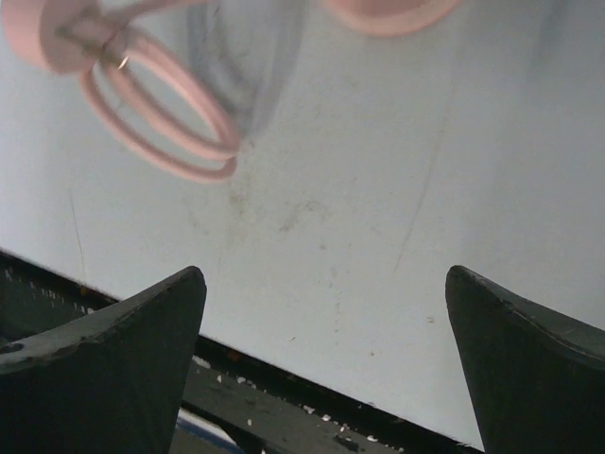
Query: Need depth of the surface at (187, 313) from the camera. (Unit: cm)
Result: 13 cm
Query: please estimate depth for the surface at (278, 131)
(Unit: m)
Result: 0.26 m
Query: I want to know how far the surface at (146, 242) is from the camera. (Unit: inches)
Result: 12 in
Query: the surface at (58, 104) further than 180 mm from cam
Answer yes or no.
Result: yes
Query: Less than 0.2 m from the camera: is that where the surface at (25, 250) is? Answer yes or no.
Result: no
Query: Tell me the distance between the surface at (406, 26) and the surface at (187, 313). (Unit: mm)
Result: 186 mm
